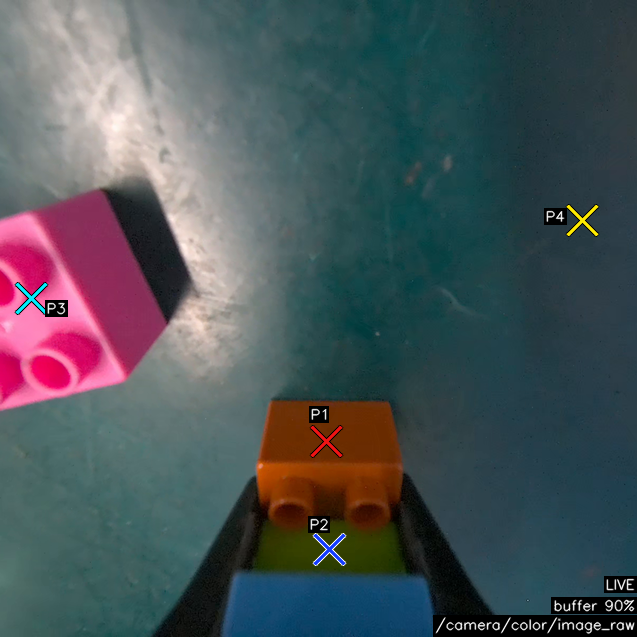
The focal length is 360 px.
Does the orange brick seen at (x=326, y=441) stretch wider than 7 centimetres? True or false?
false

